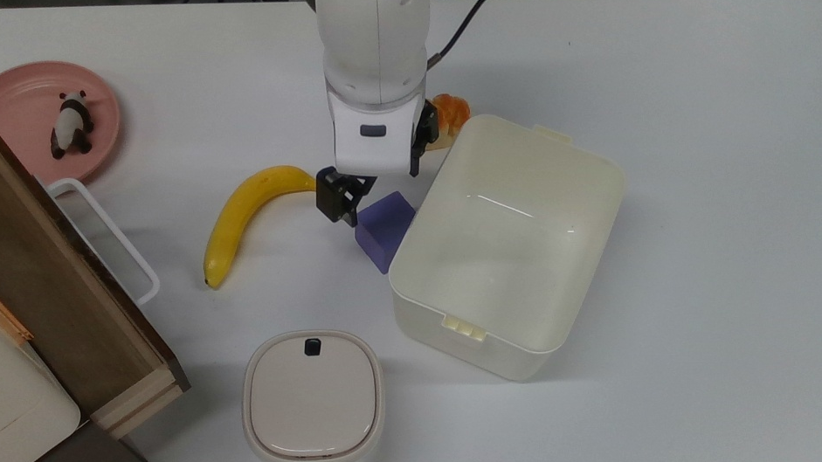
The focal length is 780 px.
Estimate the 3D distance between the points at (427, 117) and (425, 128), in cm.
2.4
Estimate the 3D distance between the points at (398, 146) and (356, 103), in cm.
4.9
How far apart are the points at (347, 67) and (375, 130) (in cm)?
6.0
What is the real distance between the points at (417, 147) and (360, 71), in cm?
21.2
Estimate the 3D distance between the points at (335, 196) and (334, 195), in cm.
0.4
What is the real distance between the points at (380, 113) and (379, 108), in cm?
0.4
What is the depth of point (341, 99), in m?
0.644
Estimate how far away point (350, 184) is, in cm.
78.2
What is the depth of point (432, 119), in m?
0.785
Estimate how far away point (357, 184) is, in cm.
78.6
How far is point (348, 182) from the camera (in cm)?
78.2
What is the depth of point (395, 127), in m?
0.644
